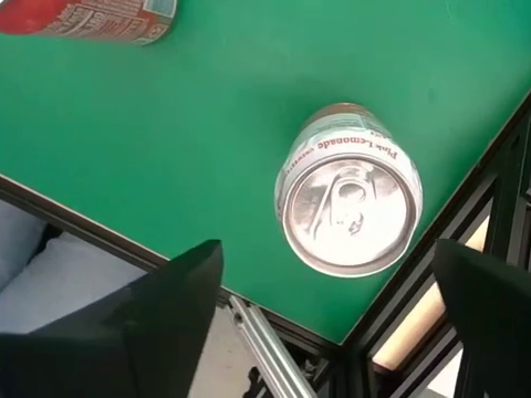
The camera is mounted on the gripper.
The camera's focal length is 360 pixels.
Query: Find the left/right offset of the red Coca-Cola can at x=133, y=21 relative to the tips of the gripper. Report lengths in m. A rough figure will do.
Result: 0.10 m left.
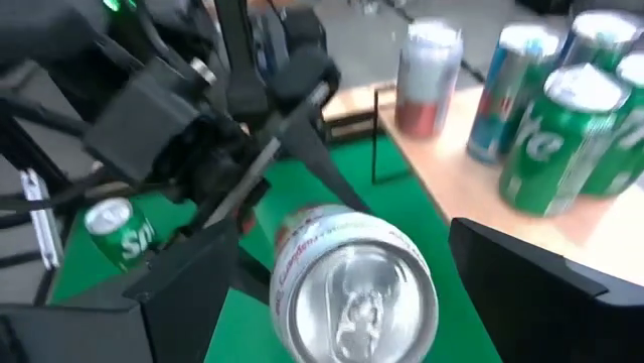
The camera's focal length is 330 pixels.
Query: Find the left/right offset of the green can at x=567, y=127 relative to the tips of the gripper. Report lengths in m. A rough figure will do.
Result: 0.17 m right.
